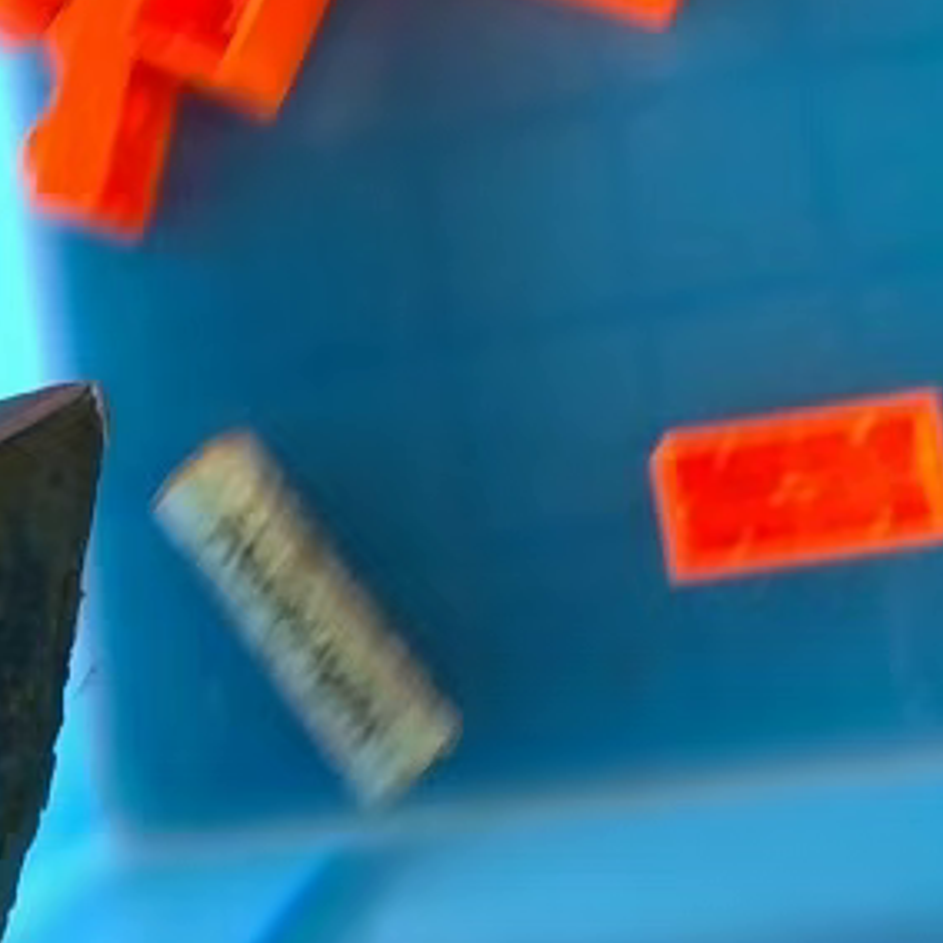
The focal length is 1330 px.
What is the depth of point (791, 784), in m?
0.148
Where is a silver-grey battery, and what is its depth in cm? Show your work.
Position in the image: (231, 511)
Opposite edges: (191, 457), (421, 775)
Size in the image = √((421 − 191)² + (775 − 457)²) = 392 px
Real size ≈ 4.7 cm
Depth = focal length × real size / size in the image = 1330 × 4.7 / 392 = 15.9 cm
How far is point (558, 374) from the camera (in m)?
0.157
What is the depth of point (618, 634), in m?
0.154
